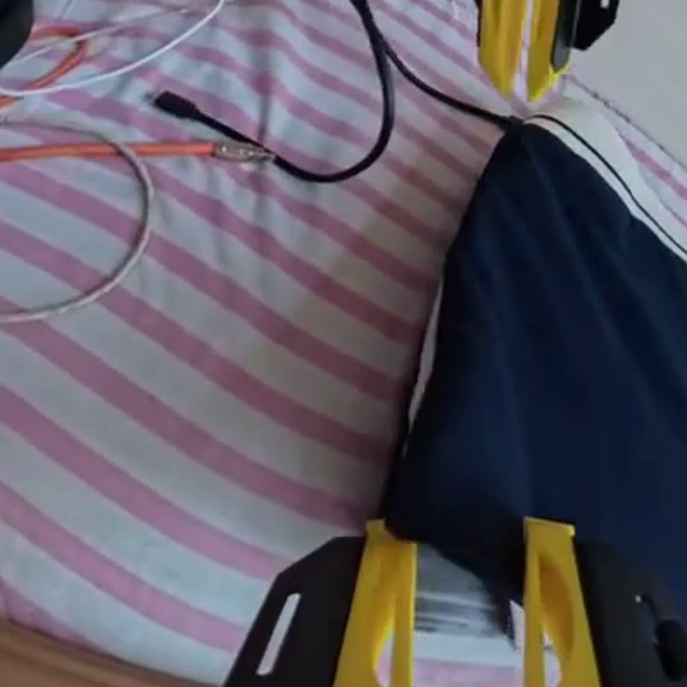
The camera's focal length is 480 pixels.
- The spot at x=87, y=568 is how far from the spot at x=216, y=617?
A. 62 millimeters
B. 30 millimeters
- A
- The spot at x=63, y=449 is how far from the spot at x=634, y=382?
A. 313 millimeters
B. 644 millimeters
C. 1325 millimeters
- A
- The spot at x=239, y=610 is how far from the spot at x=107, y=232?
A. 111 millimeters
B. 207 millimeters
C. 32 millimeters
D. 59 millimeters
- B
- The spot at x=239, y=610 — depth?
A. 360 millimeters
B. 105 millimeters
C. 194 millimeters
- C
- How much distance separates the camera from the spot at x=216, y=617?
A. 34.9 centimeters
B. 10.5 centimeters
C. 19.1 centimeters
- C
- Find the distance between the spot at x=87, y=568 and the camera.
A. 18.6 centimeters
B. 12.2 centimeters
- A
